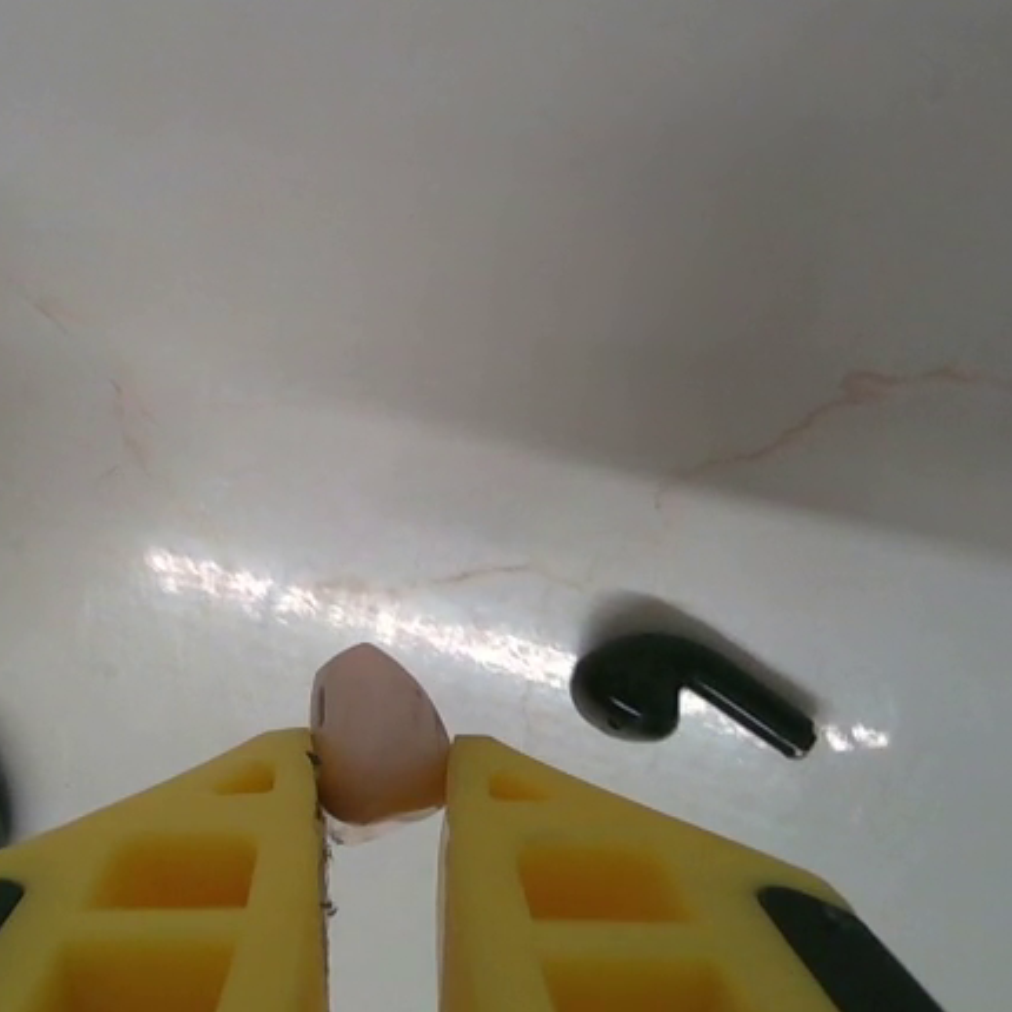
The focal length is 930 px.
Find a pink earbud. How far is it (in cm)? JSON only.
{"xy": [380, 737], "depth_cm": 8.4}
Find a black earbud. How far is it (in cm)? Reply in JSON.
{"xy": [634, 678], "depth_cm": 12.6}
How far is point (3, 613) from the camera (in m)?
0.170
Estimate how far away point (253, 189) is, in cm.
13.4
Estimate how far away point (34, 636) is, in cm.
16.9
